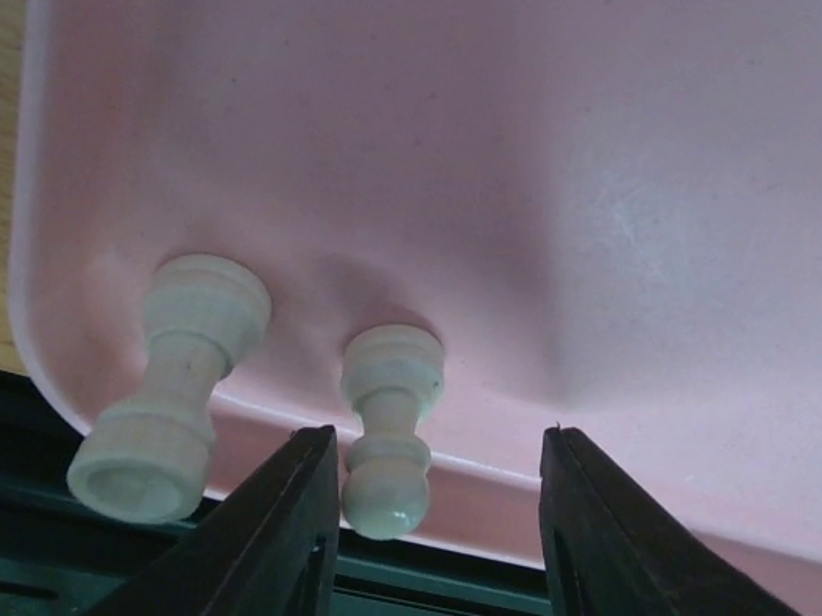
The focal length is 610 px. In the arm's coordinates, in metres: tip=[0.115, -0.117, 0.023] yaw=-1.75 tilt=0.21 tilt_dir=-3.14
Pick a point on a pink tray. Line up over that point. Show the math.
Pink tray: at (601, 123)
Where the gripper would land: (439, 405)
Error right in the picture ≈ 0.020 m
Error up in the picture ≈ 0.052 m
Picture right, in the arm's axes = (cos(yaw), sin(yaw)) = (cos(-1.75), sin(-1.75)) = (-0.178, -0.984)
Picture up, in the arm's axes = (-sin(yaw), cos(yaw)) = (0.984, -0.178)
Move = error right × picture right + error up × picture up = 0.020 × (-0.178, -0.984) + 0.052 × (0.984, -0.178) = (0.048, -0.029) m
Target = tip + move = (0.115, -0.117) + (0.048, -0.029) = (0.163, -0.146) m
Length of the move = √(0.048² + (-0.029)²) = 0.056 m
Lined up before moving (within 0.02 m)? 0.056 ≥ 0.02, so no
